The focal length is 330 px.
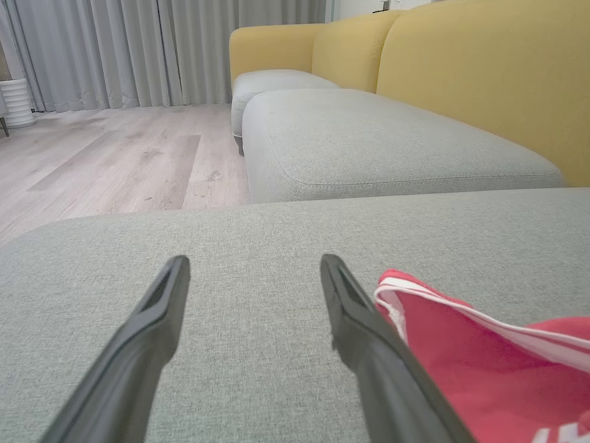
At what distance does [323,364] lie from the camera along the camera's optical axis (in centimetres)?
18.4

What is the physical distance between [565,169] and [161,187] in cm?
130.3

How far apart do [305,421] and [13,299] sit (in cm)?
24.3

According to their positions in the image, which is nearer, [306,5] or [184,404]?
[184,404]

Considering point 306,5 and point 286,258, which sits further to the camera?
point 306,5

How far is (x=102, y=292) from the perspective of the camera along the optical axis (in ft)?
0.770

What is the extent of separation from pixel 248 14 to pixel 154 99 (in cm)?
121.7

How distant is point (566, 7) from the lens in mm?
721

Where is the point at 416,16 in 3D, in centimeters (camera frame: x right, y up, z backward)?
(43.8, 74.5, -128.4)

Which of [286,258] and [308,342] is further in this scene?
[286,258]

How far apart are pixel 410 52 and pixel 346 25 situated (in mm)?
797

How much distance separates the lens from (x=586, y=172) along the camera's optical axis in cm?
67.7

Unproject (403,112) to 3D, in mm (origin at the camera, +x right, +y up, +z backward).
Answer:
(302, 308, -993)

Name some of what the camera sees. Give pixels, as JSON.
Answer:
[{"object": "garment", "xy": [530, 375]}]

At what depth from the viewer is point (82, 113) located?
2963 millimetres

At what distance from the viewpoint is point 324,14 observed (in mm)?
3338

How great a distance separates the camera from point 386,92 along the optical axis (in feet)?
4.880

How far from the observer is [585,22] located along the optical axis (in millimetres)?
675
